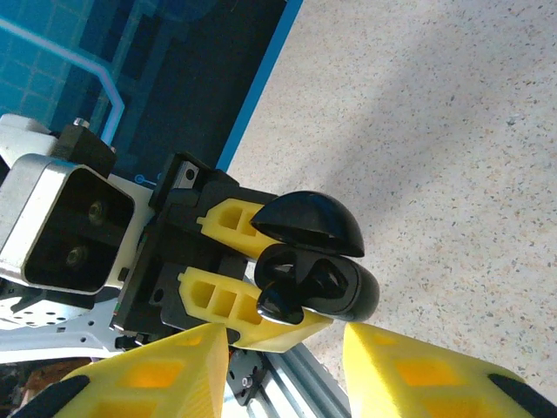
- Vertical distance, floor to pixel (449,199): 0.0 cm
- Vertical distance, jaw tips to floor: 21.9 cm
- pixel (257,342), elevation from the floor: 19.8 cm
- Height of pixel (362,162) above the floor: 0.0 cm
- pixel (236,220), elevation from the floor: 20.7 cm
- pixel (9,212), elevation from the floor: 28.7 cm
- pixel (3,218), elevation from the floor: 28.8 cm
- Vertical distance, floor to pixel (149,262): 23.2 cm
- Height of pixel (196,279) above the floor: 21.8 cm
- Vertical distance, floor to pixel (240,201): 20.9 cm
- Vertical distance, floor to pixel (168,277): 22.4 cm
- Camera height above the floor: 28.3 cm
